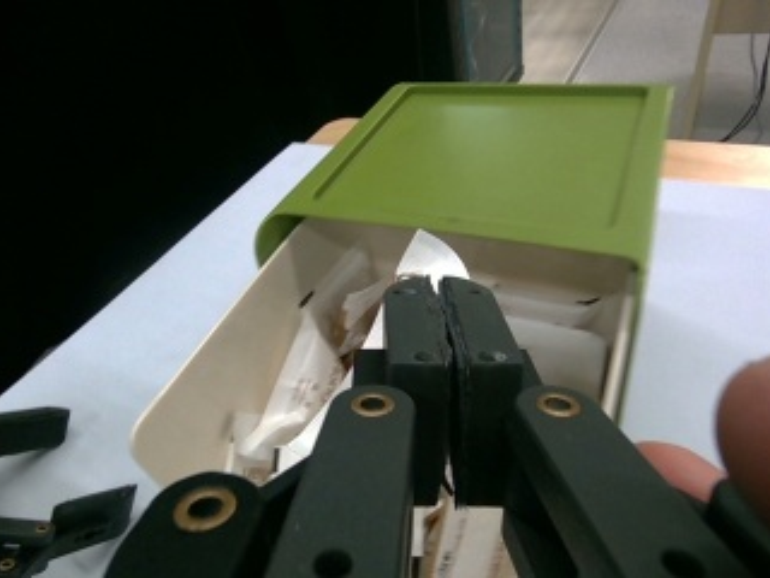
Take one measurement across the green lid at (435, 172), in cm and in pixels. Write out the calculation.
Physical span: about 13.5 cm
Edge pixels: (313, 169), (657, 178)
Span in the image = sqrt((657 - 313)^2 + (178 - 169)^2) = 344 px
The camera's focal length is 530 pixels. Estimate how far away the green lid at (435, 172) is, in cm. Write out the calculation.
Distance = focal length * physical span / span in the image = 530 * 13.5 / 344 = 20.8 cm
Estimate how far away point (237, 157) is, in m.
1.131
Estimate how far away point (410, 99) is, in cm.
27.0
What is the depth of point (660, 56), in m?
1.955
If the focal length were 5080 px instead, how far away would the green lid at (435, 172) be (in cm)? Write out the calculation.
Distance = focal length * physical span / span in the image = 5080 * 13.5 / 344 = 199.4 cm
